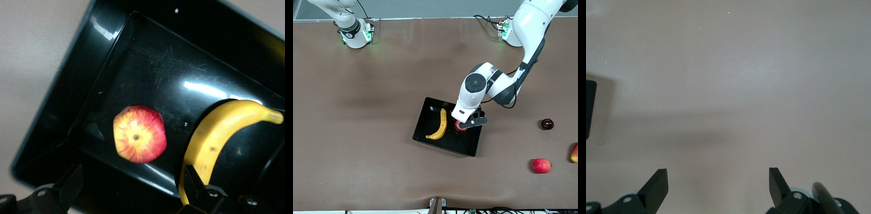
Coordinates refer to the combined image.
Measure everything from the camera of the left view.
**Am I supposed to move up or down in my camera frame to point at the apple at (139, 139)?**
up

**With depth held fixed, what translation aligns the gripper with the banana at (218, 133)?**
right by 108 mm and up by 24 mm

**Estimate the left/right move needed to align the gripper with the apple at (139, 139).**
right by 5 mm

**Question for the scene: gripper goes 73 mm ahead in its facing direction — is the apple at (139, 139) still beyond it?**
no

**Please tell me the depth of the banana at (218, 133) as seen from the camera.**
226 mm

